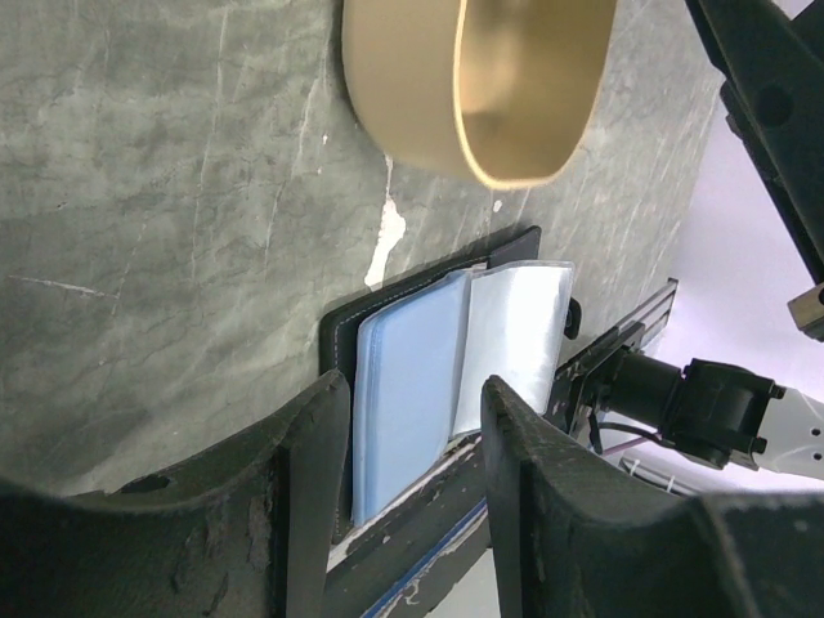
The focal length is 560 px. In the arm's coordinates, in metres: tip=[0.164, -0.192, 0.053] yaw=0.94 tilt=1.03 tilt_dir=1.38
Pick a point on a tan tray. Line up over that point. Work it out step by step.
Tan tray: at (473, 71)
Spot straight below the gripper: (285, 324)
Error right in the image ~ 0.097 m
Error up in the image ~ 0.066 m
Image right, in the arm's axes = (cos(yaw), sin(yaw)) = (cos(0.94), sin(0.94)) = (0.590, 0.808)
Image up, in the arm's axes = (-sin(yaw), cos(yaw)) = (-0.808, 0.590)
Move = error right * image right + error up * image up = 0.097 * (0.590, 0.808) + 0.066 * (-0.808, 0.590) = (0.004, 0.117) m
New position = tip + move = (0.164, -0.192) + (0.004, 0.117) = (0.168, -0.075) m
Length of the move = sqrt(0.004**2 + 0.117**2) = 0.117 m
Already lined up (within 0.02 m)? 0.117 >= 0.02, so no
